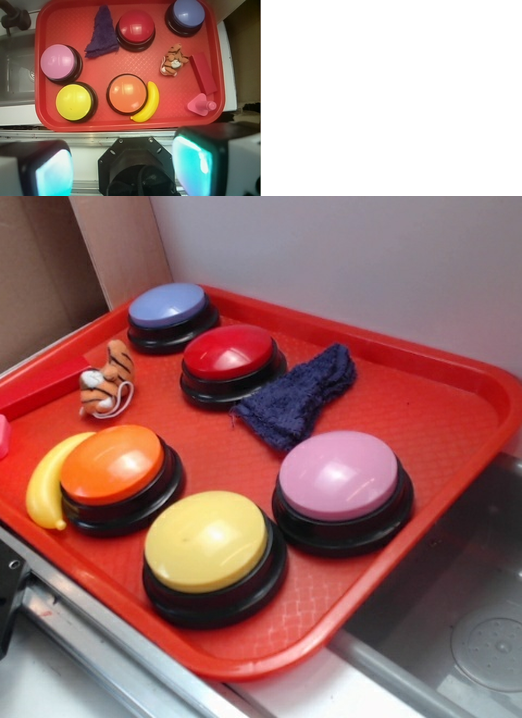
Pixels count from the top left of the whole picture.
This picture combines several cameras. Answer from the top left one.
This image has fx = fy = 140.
Query: Would you mind estimating how wide the orange button near (127, 93) is?
a) 2.6 centimeters
b) 8.1 centimeters
c) 3.8 centimeters
d) 5.5 centimeters
Result: b
Query: distance from camera to the orange button near (127, 93)?
a) 15.2 centimeters
b) 8.8 centimeters
c) 26.3 centimeters
d) 45.6 centimeters
Result: c
Query: How far does the tray near (45, 118) sit from the orange button near (127, 93)?
a) 10.7 centimeters
b) 32.3 centimeters
c) 18.6 centimeters
Result: c
Query: depth from camera for the tray near (45, 118)
a) 28.6 centimeters
b) 14.7 centimeters
Result: a
